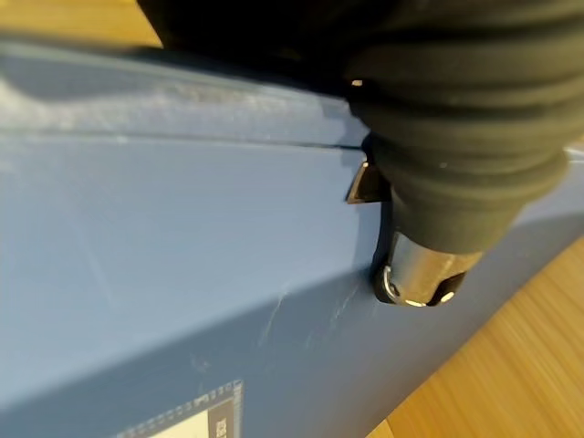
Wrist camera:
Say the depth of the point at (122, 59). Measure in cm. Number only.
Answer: 4.4
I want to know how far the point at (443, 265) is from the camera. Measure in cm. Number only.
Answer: 8.1
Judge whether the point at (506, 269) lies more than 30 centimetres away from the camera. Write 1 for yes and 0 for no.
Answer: 0
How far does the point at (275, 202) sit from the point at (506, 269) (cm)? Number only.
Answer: 17.8
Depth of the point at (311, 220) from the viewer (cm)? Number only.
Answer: 7.9
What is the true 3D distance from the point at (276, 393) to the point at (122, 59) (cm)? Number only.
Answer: 13.0
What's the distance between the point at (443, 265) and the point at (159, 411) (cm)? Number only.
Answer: 10.0
